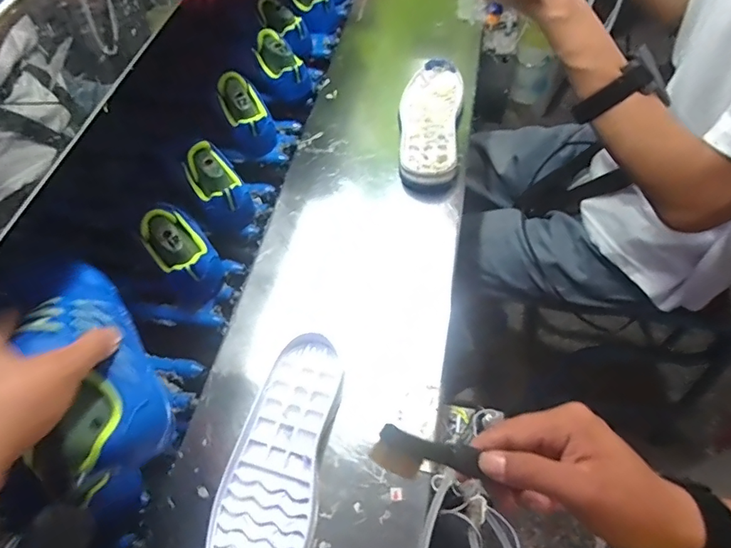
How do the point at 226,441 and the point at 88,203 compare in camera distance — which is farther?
the point at 88,203

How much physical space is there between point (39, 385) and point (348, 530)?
26.8 centimetres

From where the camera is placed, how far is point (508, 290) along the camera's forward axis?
0.748 m

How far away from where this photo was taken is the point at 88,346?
0.316 meters

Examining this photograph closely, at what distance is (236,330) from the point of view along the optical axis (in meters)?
0.521

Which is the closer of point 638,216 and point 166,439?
point 166,439

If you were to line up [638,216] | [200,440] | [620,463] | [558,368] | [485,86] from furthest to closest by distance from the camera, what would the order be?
1. [558,368]
2. [485,86]
3. [638,216]
4. [200,440]
5. [620,463]

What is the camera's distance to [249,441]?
1.456ft

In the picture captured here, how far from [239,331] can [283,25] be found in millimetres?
557

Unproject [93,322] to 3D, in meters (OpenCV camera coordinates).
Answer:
(-0.205, 0.037, 0.354)

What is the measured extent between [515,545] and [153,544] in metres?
0.325

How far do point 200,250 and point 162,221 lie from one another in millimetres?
54

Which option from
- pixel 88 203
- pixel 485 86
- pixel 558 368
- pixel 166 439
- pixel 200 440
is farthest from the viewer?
pixel 558 368

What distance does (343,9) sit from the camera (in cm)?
91.8

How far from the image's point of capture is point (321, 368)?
1.555 ft

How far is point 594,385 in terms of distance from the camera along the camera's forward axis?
41.32 inches

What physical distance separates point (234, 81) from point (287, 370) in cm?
43.5

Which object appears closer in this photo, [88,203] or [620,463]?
[620,463]

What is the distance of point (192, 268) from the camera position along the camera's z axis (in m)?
0.530

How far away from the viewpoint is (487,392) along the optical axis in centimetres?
108.1

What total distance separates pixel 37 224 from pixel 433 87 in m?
0.597

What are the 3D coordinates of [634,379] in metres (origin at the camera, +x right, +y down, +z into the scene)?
(0.599, 0.235, 1.043)

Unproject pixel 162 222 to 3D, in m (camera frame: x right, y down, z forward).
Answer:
(-0.238, -0.060, 0.549)
